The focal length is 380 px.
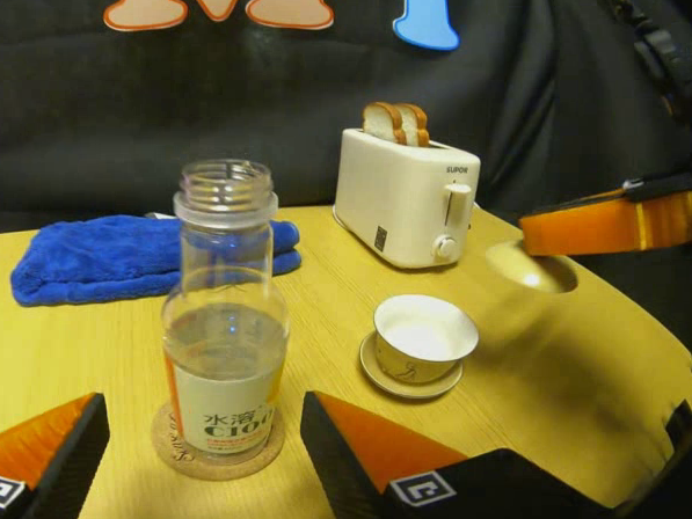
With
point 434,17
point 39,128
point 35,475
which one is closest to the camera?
point 35,475

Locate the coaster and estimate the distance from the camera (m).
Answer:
(217,458), 0.195 m

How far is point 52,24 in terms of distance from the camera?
285 millimetres

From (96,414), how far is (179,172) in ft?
1.62

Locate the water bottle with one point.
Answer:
(225, 330)

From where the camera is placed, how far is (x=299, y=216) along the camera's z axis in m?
0.62

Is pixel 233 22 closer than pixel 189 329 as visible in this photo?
No

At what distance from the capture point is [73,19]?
298mm

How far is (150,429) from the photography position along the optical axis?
0.688 ft

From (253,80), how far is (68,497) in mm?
581

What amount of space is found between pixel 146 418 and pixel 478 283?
444mm

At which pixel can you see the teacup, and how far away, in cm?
(424,338), 30.2 cm

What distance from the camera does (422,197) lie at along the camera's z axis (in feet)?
1.46

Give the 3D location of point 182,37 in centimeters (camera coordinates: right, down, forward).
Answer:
(-19.8, -35.7, 39.6)

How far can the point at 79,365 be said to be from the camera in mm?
241

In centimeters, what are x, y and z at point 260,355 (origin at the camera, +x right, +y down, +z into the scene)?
(-3.7, 4.9, 16.0)

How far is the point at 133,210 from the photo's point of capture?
51.1 centimetres

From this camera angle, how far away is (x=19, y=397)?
0.19m

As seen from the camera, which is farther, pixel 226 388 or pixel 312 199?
pixel 312 199

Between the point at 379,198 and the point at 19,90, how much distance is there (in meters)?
0.55
